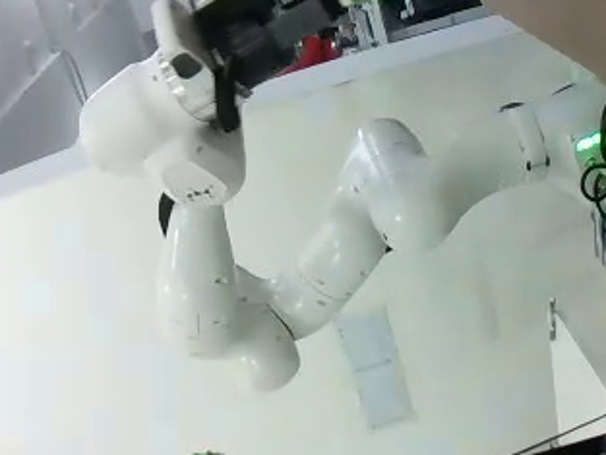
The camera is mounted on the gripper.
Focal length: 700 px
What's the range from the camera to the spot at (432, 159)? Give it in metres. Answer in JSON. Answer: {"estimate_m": 0.922}
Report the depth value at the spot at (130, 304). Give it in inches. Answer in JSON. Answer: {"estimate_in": 84.5}
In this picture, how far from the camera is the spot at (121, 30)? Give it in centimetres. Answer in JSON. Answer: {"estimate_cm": 484.7}
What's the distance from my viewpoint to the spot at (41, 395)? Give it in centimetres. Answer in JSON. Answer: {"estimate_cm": 229.0}
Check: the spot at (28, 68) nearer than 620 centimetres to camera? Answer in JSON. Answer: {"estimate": true}
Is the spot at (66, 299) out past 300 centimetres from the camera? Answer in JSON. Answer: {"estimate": false}
